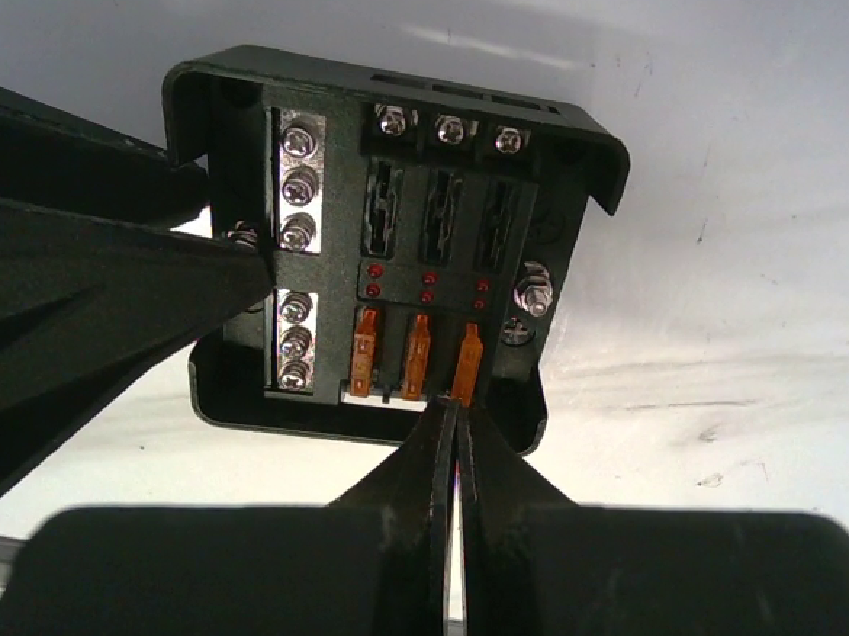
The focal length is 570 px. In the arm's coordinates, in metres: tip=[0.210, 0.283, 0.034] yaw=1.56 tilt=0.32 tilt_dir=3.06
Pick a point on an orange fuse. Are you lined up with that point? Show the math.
Orange fuse: at (420, 341)
Where the gripper would land: (446, 355)
Gap right in the picture ≈ -0.005 m
Gap up in the picture ≈ 0.024 m
Picture right, in the arm's axes = (cos(yaw), sin(yaw)) = (cos(1.56), sin(1.56)) = (0.011, 1.000)
Picture up, in the arm's axes = (-sin(yaw), cos(yaw)) = (-1.000, 0.011)
Move = gap right * picture right + gap up * picture up = -0.005 * (0.011, 1.000) + 0.024 * (-1.000, 0.011) = (-0.024, -0.005) m
Goal = tip + move = (0.210, 0.283) + (-0.024, -0.005) = (0.186, 0.278) m
Distance to move = sqrt((-0.024)^2 + (-0.005)^2) = 0.025 m
Lined up (within 0.02 m)? 0.025 >= 0.02, so no
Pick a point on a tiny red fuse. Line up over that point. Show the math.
Tiny red fuse: at (364, 337)
Where the gripper would land: (446, 355)
Gap right in the picture ≈ -0.018 m
Gap up in the picture ≈ 0.027 m
Picture right, in the arm's axes = (cos(yaw), sin(yaw)) = (cos(1.56), sin(1.56)) = (0.011, 1.000)
Picture up, in the arm's axes = (-sin(yaw), cos(yaw)) = (-1.000, 0.011)
Move = gap right * picture right + gap up * picture up = -0.018 * (0.011, 1.000) + 0.027 * (-1.000, 0.011) = (-0.027, -0.018) m
Goal = tip + move = (0.210, 0.283) + (-0.027, -0.018) = (0.183, 0.265) m
Distance to move = sqrt((-0.027)^2 + (-0.018)^2) = 0.032 m
Lined up already (within 0.02 m)? 0.032 >= 0.02, so no
